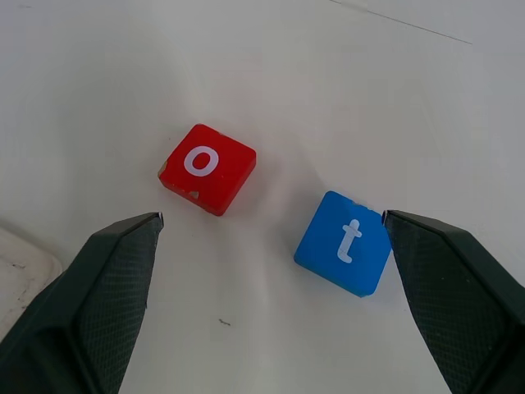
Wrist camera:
is the blue block over 20 millimeters wide
Write 1 for yes and 0 for no. 1
